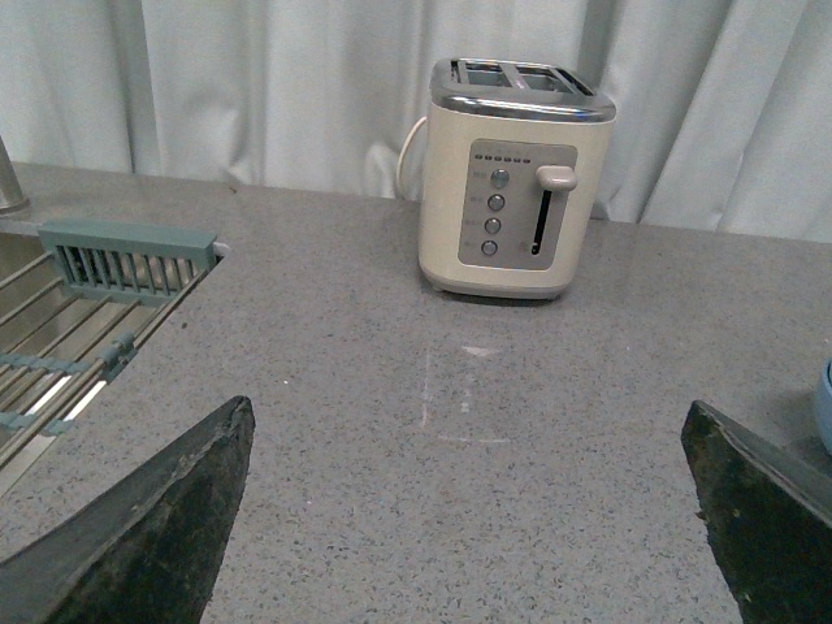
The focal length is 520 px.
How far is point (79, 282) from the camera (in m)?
0.611
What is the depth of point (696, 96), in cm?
58.5
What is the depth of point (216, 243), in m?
0.576
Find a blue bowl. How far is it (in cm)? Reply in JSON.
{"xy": [824, 386], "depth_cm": 34.3}
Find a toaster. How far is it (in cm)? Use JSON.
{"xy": [518, 130], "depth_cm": 39.7}
